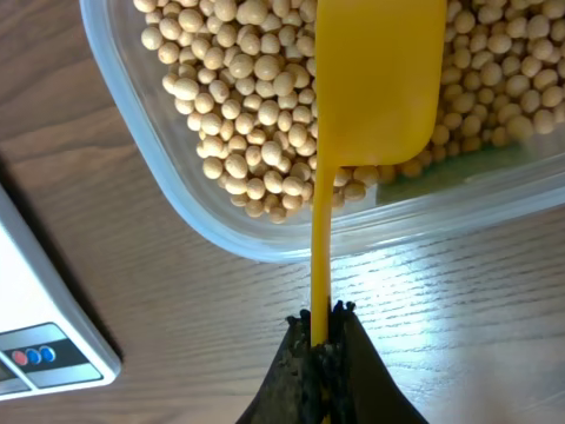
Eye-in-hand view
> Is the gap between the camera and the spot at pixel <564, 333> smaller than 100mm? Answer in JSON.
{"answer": false}
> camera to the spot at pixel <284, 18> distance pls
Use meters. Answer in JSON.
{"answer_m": 0.115}
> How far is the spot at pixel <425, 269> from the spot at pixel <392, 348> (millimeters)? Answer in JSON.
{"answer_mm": 55}
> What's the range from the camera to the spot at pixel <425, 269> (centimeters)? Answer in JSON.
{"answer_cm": 19.0}
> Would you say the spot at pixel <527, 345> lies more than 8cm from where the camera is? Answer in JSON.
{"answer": true}
